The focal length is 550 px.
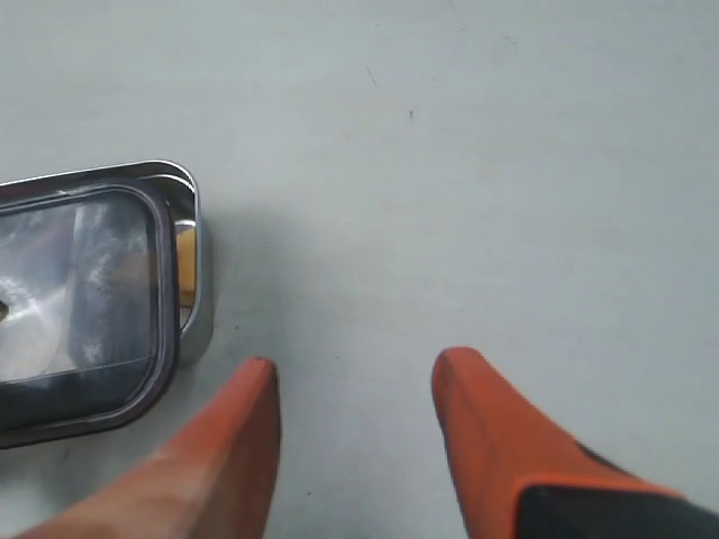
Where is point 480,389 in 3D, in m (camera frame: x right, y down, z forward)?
(0.021, 0.025, 0.097)

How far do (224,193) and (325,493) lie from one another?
0.786ft

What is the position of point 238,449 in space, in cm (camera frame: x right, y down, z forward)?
(-1.8, 3.1, 8.5)

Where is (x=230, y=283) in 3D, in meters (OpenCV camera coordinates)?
(-0.094, 0.028, 0.409)

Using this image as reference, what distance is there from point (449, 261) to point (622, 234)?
0.408 ft

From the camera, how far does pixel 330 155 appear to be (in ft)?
1.50

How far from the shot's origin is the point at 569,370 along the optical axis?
358 mm

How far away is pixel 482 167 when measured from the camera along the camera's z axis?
0.44 metres

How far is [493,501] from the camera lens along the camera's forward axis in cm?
8.4

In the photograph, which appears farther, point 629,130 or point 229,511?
point 629,130

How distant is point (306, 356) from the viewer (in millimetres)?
378

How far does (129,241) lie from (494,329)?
9.86 inches

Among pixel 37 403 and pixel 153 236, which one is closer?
pixel 37 403

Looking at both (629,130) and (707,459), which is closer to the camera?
(707,459)

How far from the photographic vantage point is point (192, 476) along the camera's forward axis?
0.07 meters

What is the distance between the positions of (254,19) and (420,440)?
0.42m

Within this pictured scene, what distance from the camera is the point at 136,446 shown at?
360mm

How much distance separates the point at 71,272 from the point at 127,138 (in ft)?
0.52

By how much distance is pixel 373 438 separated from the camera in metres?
0.35

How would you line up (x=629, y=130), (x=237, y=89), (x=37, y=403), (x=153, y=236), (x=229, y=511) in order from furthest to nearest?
1. (x=237, y=89)
2. (x=629, y=130)
3. (x=153, y=236)
4. (x=37, y=403)
5. (x=229, y=511)

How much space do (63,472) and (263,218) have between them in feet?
0.71

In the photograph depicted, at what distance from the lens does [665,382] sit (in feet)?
1.15

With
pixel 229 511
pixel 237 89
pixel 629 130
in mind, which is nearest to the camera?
pixel 229 511
